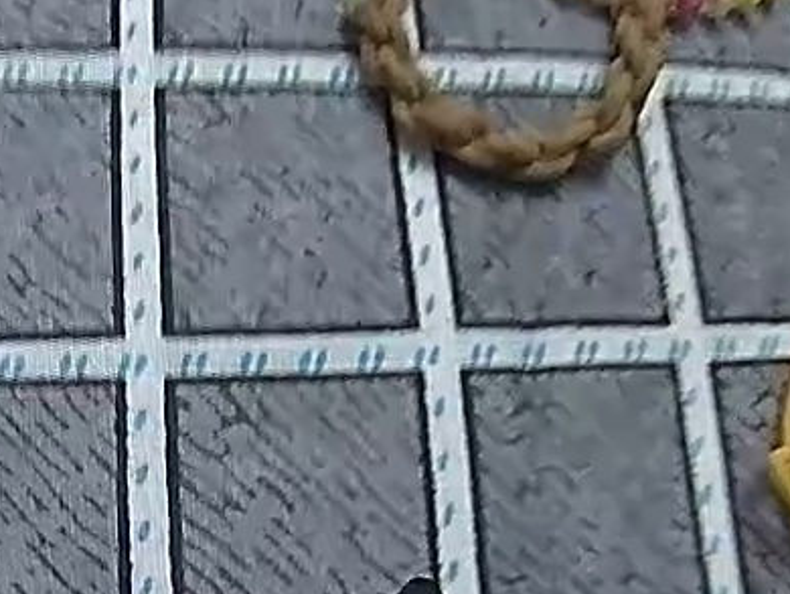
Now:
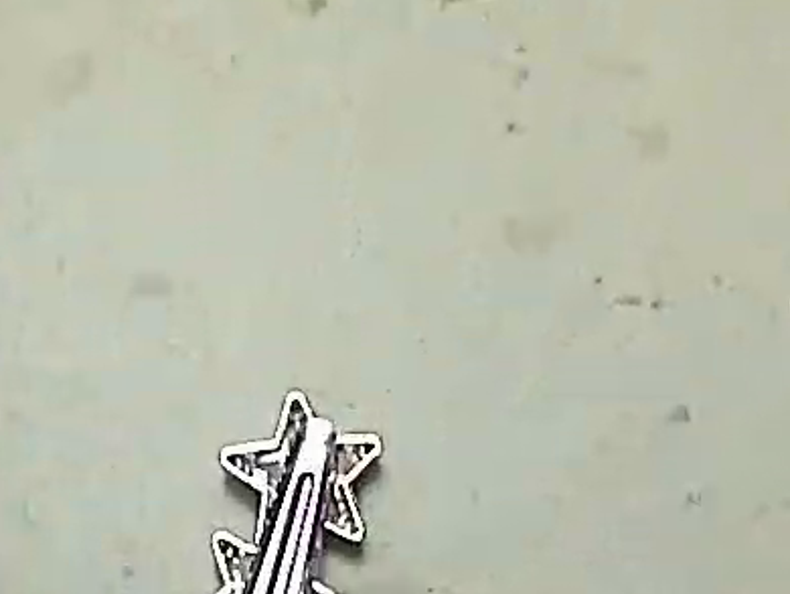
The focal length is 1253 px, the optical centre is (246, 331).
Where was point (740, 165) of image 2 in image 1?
out of view
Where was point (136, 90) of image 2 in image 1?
out of view
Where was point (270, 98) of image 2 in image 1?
out of view
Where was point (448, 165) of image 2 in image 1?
out of view
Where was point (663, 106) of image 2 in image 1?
out of view
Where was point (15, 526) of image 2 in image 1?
out of view
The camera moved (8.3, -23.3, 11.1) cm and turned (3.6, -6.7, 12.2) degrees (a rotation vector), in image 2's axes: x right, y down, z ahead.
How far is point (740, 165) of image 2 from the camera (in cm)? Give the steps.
Same point in image 1: out of view, so can't triangulate
Estimated depth ~ 15.3 cm
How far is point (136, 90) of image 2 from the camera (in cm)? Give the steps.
Same point in image 1: out of view, so can't triangulate
Estimated depth ~ 16.1 cm
